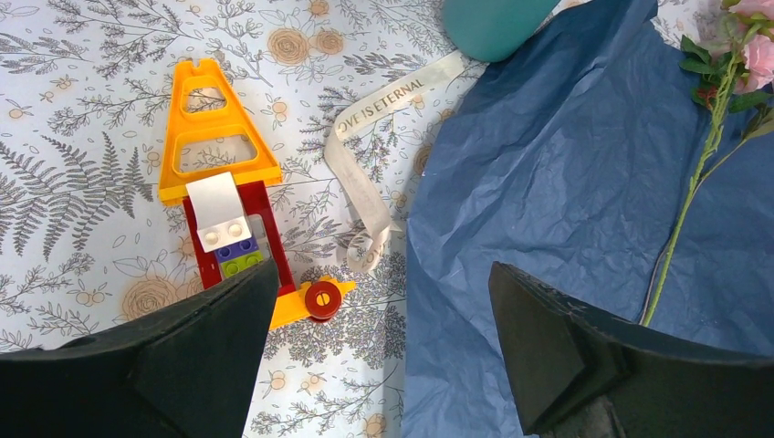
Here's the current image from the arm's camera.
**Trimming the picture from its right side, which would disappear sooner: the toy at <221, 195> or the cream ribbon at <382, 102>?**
the cream ribbon

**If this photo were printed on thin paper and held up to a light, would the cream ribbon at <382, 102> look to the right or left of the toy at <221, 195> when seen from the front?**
right

